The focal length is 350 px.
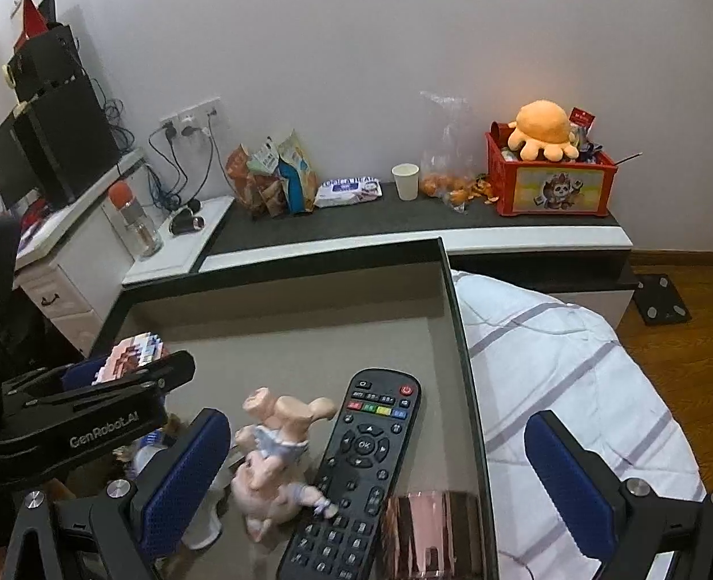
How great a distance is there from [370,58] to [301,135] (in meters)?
0.315

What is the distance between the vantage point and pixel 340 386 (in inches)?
9.09

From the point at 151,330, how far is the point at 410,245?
250 millimetres

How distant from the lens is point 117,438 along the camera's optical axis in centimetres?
10.7

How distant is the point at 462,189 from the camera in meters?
0.925

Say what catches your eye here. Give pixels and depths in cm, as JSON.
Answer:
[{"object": "white striped quilt", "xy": [564, 356], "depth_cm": 20.8}, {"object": "black remote", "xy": [353, 488], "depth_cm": 16.3}, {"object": "pink figurine", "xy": [273, 464], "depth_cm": 14.6}, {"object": "model", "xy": [133, 359], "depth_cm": 18.2}, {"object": "shiny pink cup", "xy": [430, 542], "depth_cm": 11.6}]

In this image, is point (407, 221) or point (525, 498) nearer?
point (525, 498)

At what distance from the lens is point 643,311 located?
0.982 metres

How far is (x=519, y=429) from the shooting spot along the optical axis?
18.3 centimetres

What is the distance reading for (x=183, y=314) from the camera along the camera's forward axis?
28.3 cm

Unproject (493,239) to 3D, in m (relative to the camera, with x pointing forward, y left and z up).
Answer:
(0.803, -0.328, 0.126)

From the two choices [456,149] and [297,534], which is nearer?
[297,534]

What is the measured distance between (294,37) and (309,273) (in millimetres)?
875

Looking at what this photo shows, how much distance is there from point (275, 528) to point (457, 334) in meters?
0.154

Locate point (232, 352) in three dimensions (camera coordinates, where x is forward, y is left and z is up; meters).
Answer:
(0.269, 0.100, -0.049)

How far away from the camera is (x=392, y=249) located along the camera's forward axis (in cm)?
24.1

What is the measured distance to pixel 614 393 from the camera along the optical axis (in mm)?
179

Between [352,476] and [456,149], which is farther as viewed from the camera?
[456,149]
